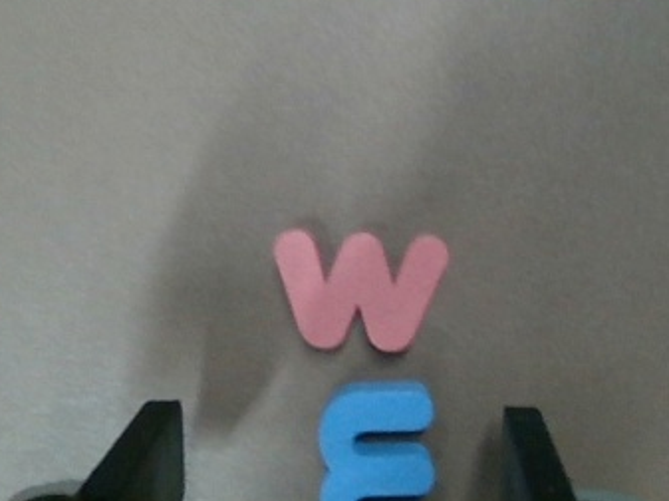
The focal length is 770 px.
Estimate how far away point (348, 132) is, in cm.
16.6
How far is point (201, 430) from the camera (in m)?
0.167
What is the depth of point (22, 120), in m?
0.165
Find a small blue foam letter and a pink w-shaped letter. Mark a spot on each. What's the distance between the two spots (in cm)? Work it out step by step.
Small blue foam letter: at (378, 474), depth ≈ 16.0 cm
Pink w-shaped letter: at (362, 289), depth ≈ 15.9 cm
Gap across the image ≈ 3.9 cm
Depth gap = 16.0 - 15.9 = 0.1 cm
Straight-line distance = √(gap across the image² + depth gap²) = √(3.9² + 0.1²) = 3.9 cm
